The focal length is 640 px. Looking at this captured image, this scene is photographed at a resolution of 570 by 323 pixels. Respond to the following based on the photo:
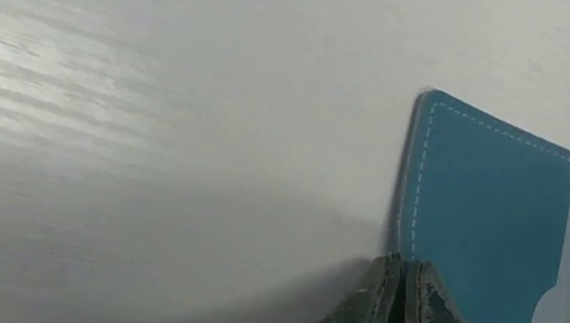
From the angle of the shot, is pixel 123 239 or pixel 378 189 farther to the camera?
pixel 378 189

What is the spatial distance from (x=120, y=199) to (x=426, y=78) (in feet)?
0.26

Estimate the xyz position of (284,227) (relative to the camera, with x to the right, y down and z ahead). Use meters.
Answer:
(0.000, 0.015, 0.145)

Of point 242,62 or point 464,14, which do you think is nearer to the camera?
point 242,62

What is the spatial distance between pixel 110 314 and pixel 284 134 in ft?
0.17

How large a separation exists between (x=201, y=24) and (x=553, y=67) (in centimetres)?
10.4

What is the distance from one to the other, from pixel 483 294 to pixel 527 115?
0.05 m

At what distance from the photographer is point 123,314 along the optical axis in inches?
5.18

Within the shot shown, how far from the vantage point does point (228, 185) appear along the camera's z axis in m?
0.14

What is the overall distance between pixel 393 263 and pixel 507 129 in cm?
5.9

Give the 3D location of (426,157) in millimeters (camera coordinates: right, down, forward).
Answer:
(36, -1, 159)

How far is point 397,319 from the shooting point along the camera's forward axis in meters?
0.11

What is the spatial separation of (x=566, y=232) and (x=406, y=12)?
0.08 m

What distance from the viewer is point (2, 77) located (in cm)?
12.5

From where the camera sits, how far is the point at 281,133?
5.73 inches

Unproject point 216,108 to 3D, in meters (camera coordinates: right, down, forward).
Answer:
(-0.013, -0.011, 0.140)

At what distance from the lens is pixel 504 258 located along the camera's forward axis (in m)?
0.17

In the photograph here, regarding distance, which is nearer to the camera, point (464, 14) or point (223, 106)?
point (223, 106)

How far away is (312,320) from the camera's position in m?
0.15

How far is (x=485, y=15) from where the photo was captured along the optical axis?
0.557ft

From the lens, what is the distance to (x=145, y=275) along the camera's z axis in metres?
0.13
